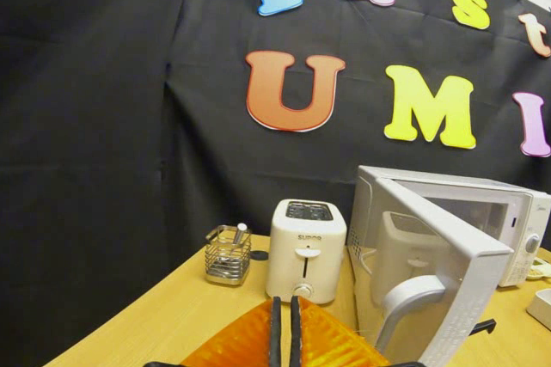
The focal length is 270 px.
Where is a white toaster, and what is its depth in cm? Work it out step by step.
Pixel: (308, 222)
Endpoints: (269, 247), (343, 254)
Size in pixels = √((343 - 269)² + (254 - 247)²) = 74 px
Physical size ≈ 11.2 cm
Depth = focal length · physical size / size in pixels = 270 · 11.2 / 74 = 40.9 cm
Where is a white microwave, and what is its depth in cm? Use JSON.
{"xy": [425, 269], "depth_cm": 16.4}
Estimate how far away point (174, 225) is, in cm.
82.5
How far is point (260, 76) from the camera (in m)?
0.786
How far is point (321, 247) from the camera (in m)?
0.393
